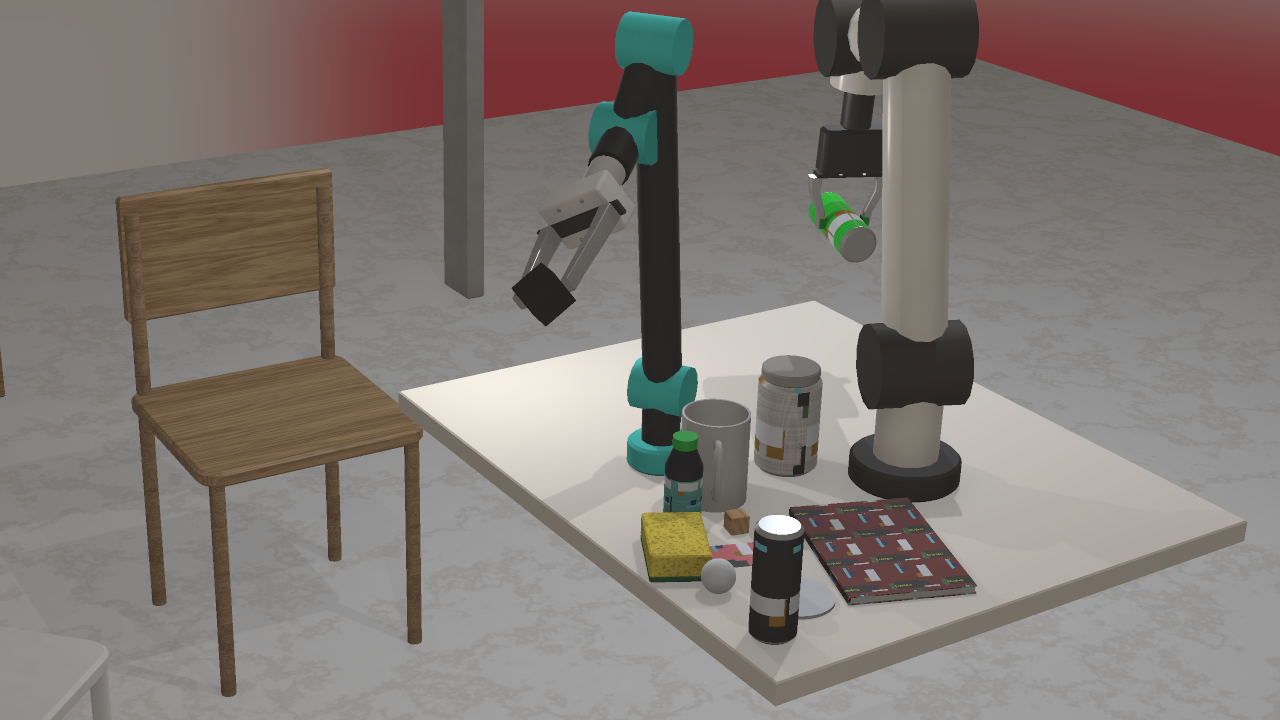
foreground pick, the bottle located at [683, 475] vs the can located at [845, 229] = bottle
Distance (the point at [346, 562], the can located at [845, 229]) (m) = 1.79
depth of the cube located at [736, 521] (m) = 2.30
